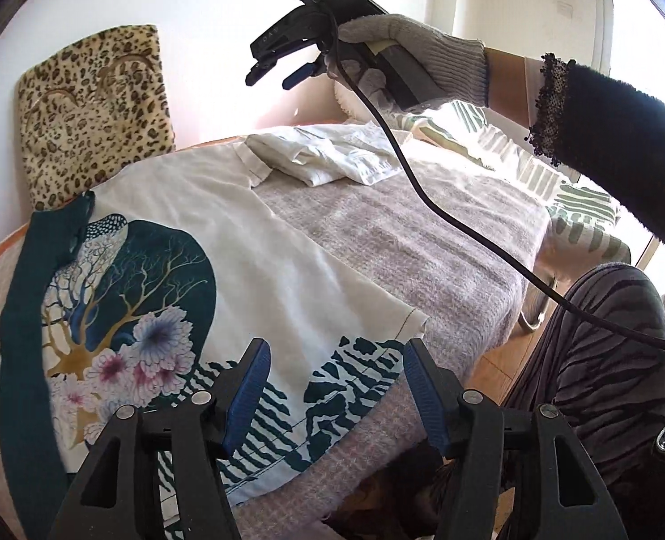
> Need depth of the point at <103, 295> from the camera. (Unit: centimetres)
18.9 cm.
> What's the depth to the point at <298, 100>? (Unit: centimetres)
74.5 cm.
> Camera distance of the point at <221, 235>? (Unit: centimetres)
26.2 cm.
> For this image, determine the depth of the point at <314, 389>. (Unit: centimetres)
15.5 cm.
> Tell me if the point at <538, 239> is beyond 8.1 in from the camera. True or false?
True.
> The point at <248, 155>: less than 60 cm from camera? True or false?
True.
